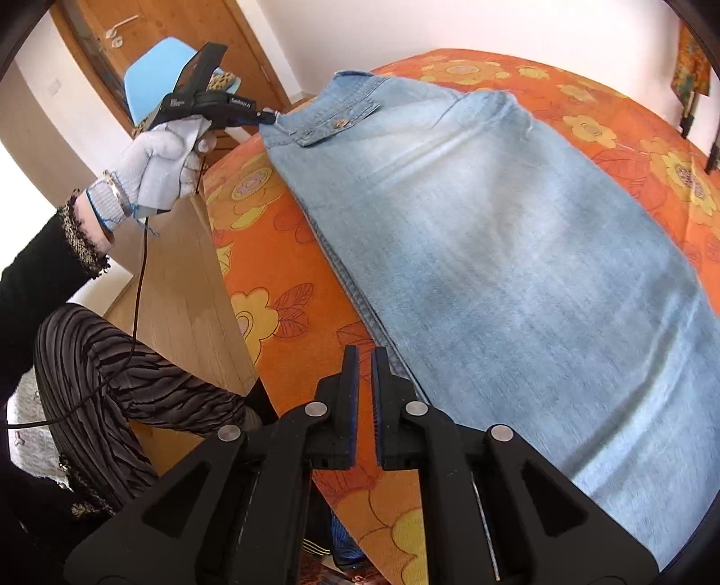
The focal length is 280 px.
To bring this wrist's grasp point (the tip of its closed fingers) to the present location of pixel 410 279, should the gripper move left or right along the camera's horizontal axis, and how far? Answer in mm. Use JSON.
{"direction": "right", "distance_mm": 28}

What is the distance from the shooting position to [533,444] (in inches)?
3.86

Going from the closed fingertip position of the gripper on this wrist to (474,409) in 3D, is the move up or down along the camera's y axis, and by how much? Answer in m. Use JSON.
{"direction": "down", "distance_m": 0.025}

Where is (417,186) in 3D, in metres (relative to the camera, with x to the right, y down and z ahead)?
(0.042, -0.075, 0.200)

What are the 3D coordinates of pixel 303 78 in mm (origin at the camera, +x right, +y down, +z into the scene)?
(-339, -1197, 1271)

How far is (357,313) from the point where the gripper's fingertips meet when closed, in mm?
47

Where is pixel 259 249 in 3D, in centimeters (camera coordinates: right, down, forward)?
(-9.2, -3.1, 23.7)

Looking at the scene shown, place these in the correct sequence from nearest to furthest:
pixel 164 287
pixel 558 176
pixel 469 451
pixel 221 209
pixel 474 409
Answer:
pixel 469 451 → pixel 474 409 → pixel 558 176 → pixel 221 209 → pixel 164 287

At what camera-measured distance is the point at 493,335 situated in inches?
5.24

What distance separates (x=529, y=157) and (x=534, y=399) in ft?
0.620

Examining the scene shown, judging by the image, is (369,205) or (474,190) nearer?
(474,190)

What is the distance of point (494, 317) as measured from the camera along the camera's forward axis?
137mm

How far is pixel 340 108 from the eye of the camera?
305 millimetres

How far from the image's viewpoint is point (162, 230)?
1.204m

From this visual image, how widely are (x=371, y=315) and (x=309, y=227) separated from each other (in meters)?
0.105

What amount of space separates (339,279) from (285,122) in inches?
11.94

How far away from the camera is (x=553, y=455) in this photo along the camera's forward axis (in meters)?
0.091

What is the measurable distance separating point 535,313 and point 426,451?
108mm

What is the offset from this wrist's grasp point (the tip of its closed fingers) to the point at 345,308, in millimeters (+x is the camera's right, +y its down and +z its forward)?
(-11, -21, 47)

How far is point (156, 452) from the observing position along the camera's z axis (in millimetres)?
596

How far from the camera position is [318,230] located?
0.216m

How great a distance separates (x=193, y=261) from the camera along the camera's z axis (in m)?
0.932

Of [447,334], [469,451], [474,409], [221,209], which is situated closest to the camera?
[469,451]

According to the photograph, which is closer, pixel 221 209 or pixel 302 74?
pixel 221 209

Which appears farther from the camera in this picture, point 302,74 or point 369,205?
point 302,74

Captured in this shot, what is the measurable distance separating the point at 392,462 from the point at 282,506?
3.4 cm

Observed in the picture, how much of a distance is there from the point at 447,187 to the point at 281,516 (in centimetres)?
20.9
